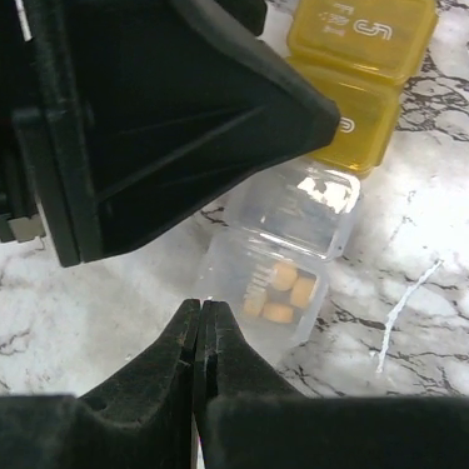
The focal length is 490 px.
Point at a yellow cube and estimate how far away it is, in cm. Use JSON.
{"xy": [369, 28], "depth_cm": 14.8}
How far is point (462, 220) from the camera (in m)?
0.162
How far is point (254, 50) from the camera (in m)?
0.102
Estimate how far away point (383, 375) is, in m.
0.167
